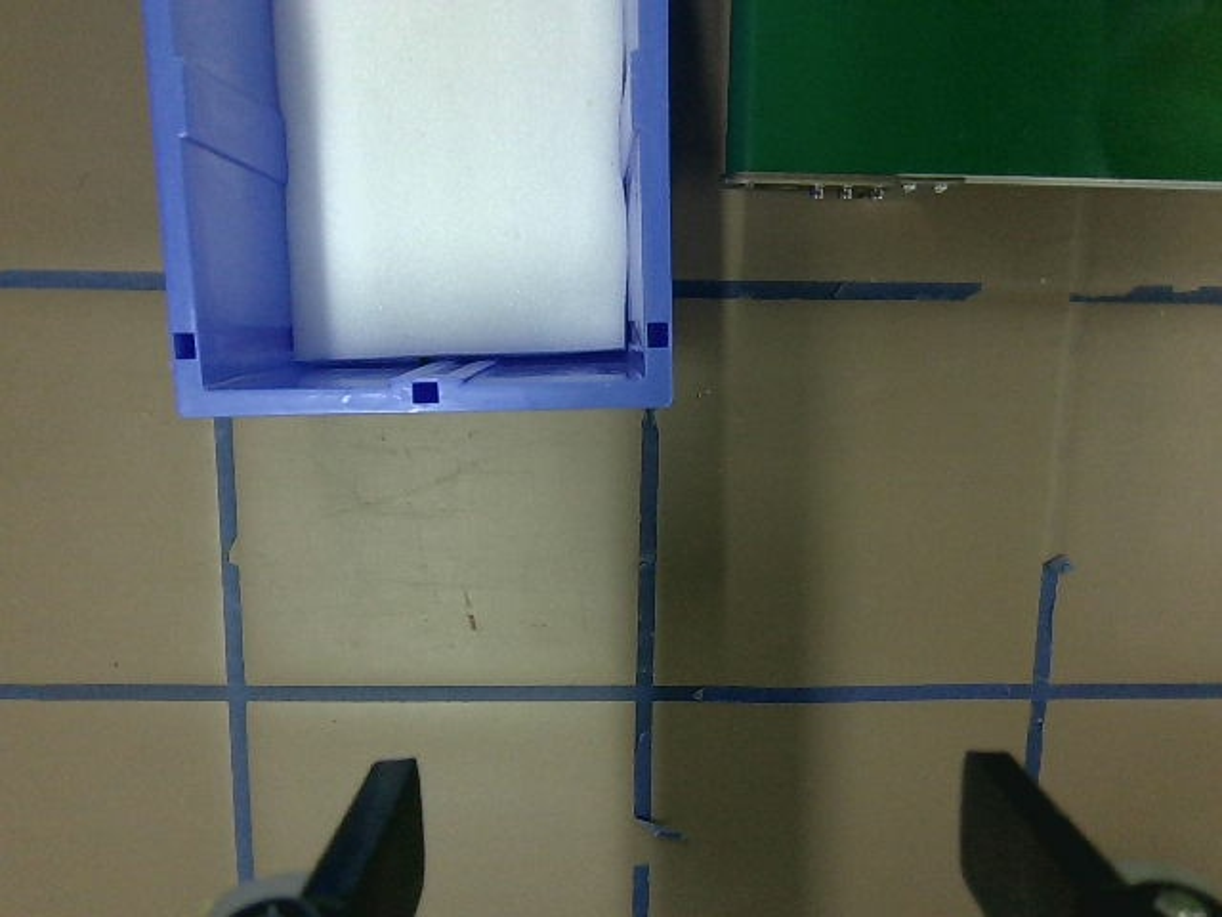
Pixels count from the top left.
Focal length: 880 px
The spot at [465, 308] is 34 mm above the tabletop.
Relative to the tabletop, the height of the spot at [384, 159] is 34 mm.
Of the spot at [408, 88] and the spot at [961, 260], the spot at [961, 260] is lower.
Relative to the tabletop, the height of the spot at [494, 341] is 34 mm.
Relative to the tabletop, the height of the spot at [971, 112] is 68 mm.
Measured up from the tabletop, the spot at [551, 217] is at 33 mm.
